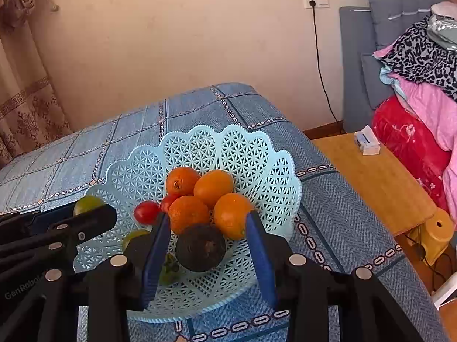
### Compute the depth of the green fruit at 87,202 in camera coordinates. [centimeters] Digits only.
14.7

### How wide is the dark brown wrinkled fruit at 200,249 from the gripper's point of view? [centimeters] Digits only.
3.9

